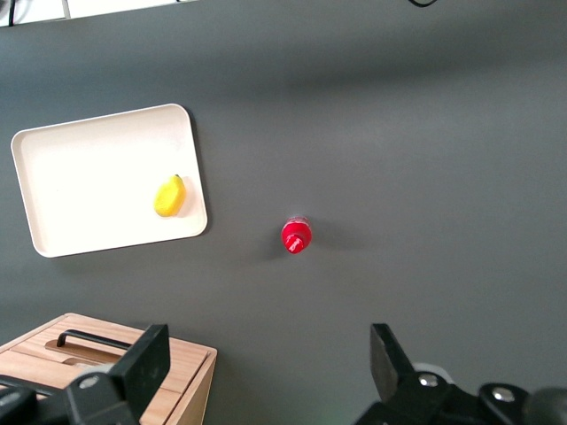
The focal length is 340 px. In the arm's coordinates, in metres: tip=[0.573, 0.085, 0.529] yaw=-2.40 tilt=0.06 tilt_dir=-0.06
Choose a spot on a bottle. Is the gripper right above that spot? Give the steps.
Bottle: at (296, 232)
Spot straight below the gripper: (294, 220)
Error right in the image ≈ 0.005 m
Error up in the image ≈ -0.013 m
Image right, in the arm's axes = (cos(yaw), sin(yaw)) = (cos(-2.40), sin(-2.40)) = (-0.737, -0.675)
Image up, in the arm's axes = (-sin(yaw), cos(yaw)) = (0.675, -0.737)
Move = error right × image right + error up × image up = 0.005 × (-0.737, -0.675) + (-0.013) × (0.675, -0.737) = (-0.012, 0.006) m
Goal = tip + move = (0.573, 0.085) + (-0.012, 0.006) = (0.561, 0.091) m
Length of the move = √((-0.012)² + 0.006²) = 0.013 m
Lined up (within 0.02 m)? 0.013 < 0.02, so yes
